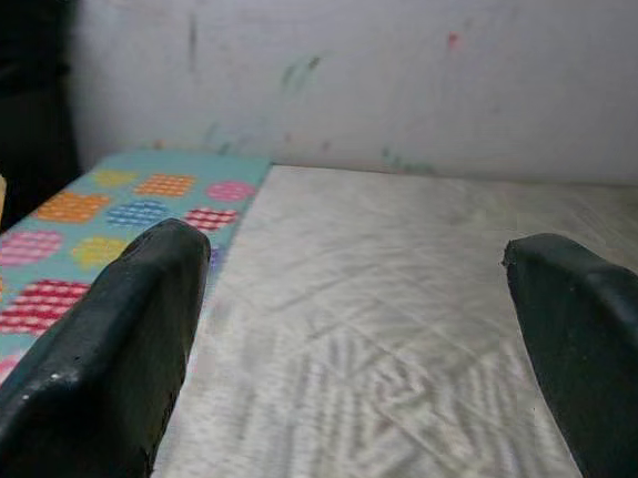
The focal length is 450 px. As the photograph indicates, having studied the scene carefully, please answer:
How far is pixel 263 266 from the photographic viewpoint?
87.6 centimetres

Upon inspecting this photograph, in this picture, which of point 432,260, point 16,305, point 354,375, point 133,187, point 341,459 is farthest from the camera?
point 133,187

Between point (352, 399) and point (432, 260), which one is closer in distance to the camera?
point (352, 399)

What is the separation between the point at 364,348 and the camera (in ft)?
2.277

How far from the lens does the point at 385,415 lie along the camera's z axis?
1.928 ft

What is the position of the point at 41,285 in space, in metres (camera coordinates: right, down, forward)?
(-0.482, 0.080, 0.792)

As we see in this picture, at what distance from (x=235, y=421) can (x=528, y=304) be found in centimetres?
54.2

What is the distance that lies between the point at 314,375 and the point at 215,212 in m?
0.537

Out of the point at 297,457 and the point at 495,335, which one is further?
the point at 495,335

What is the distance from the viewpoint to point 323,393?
616 mm

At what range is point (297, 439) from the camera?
0.552m

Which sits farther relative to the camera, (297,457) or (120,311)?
(297,457)

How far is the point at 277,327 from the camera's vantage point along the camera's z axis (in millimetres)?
725

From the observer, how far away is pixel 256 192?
116.6 centimetres

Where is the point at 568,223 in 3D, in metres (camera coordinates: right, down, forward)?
(0.615, -0.039, 1.109)

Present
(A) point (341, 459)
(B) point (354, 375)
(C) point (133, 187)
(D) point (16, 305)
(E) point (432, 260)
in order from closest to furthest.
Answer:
(A) point (341, 459) < (B) point (354, 375) < (D) point (16, 305) < (E) point (432, 260) < (C) point (133, 187)

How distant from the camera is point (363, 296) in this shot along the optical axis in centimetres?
80.7

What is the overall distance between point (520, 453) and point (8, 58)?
120.6cm

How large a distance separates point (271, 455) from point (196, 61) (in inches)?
42.49

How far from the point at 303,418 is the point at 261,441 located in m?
0.061

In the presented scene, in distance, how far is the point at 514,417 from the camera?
59.4cm

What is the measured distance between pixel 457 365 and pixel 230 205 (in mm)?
646

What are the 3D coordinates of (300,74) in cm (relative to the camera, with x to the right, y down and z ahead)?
(-5.3, -46.3, 126.0)
